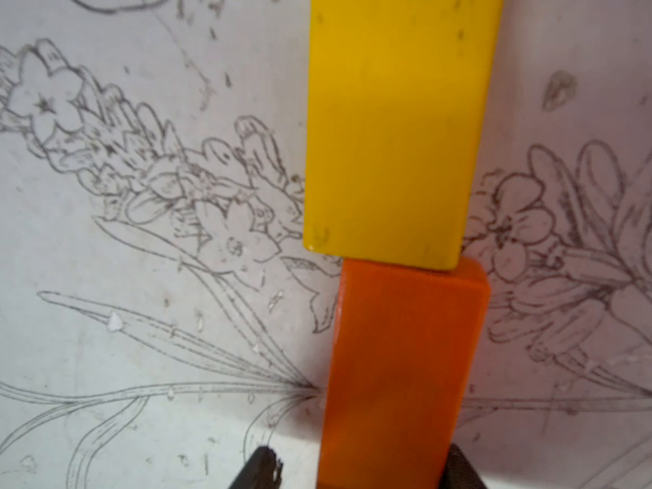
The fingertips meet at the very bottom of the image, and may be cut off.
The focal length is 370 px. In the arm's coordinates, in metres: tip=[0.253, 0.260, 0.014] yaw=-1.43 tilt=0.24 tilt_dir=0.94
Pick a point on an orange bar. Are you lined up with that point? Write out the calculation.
Orange bar: pixel (398, 381)
Spot straight below the gripper: (358, 470)
Gap right in the picture ≈ 0.009 m
Gap up in the picture ≈ 0.031 m
Picture right, in the arm's axes = (cos(yaw), sin(yaw)) = (cos(-1.43), sin(-1.43)) = (0.140, -0.990)
Picture up, in the arm's axes = (-sin(yaw), cos(yaw)) = (0.990, 0.140)
Move = gap right · picture right + gap up · picture up = 0.009 · (0.140, -0.990) + 0.031 · (0.990, 0.140) = (0.032, -0.005) m
New position = tip + move = (0.253, 0.260) + (0.032, -0.005) = (0.285, 0.255) m
Length of the move = √(0.032² + (-0.005)²) = 0.032 m
Lined up (within 0.02 m)? 0.032 ≥ 0.02, so no
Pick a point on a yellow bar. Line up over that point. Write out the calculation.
Yellow bar: pixel (400, 109)
Spot straight below the gripper: (358, 470)
Gap right in the picture ≈ 0.008 m
Gap up in the picture ≈ 0.082 m
Picture right, in the arm's axes = (cos(yaw), sin(yaw)) = (cos(-1.43), sin(-1.43)) = (0.140, -0.990)
Picture up, in the arm's axes = (-sin(yaw), cos(yaw)) = (0.990, 0.140)
Move = gap right · picture right + gap up · picture up = 0.008 · (0.140, -0.990) + 0.082 · (0.990, 0.140) = (0.082, 0.004) m
New position = tip + move = (0.253, 0.260) + (0.082, 0.004) = (0.335, 0.264) m
Length of the move = √(0.082² + 0.004²) = 0.082 m
Lined up before moving (within 0.02 m)? 0.082 ≥ 0.02, so no
